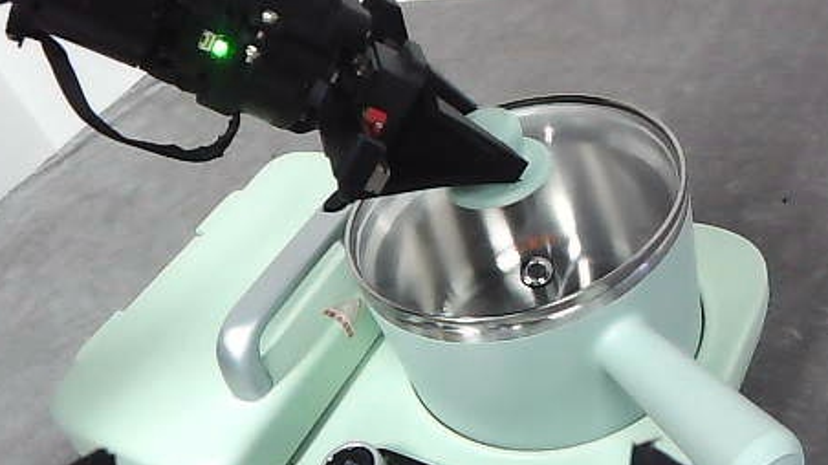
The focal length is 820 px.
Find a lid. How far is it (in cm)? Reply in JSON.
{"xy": [460, 268], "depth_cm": 40.1}
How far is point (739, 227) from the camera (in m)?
0.517
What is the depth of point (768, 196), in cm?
52.7
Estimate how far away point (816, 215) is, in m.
0.503
